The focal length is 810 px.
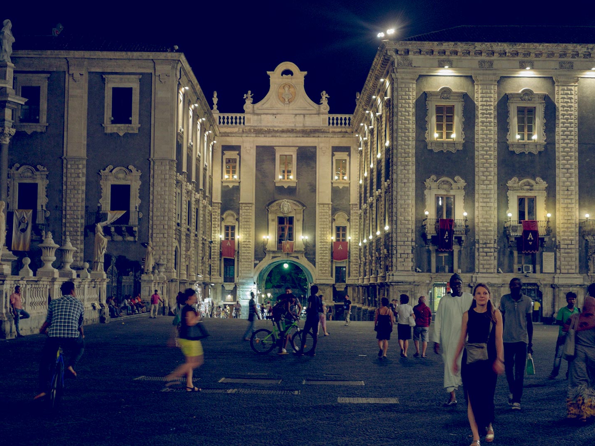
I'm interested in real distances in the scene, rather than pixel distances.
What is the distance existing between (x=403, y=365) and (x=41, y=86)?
3328 cm

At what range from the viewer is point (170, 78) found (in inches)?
1743

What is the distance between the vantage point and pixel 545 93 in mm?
43446

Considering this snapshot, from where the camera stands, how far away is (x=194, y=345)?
1221cm

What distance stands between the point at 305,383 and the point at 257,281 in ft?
162

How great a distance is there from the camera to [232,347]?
69.5 ft

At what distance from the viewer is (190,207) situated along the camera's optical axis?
5111 centimetres

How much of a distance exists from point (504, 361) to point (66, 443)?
6265 millimetres

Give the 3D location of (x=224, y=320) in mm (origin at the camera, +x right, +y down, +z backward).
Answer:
(-3798, 5042, -41723)

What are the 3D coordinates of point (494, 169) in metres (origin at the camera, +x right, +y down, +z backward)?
(10.44, -2.83, -43.02)

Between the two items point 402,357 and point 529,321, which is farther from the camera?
point 402,357

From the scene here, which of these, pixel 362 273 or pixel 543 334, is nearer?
pixel 543 334

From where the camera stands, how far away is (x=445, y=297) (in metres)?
9.91

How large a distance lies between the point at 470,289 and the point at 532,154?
805cm

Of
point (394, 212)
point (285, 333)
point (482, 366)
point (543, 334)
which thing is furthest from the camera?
point (394, 212)

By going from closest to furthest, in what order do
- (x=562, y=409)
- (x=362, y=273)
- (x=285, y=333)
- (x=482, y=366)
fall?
(x=482, y=366), (x=562, y=409), (x=285, y=333), (x=362, y=273)

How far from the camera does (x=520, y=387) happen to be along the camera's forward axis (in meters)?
10.9

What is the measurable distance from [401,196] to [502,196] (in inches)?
213

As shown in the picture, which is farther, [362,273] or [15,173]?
[362,273]

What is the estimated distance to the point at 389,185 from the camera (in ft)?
148

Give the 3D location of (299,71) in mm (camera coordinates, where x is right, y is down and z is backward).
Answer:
(179, -12147, -64730)

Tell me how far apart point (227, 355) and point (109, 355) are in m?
2.67

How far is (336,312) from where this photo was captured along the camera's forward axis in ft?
190
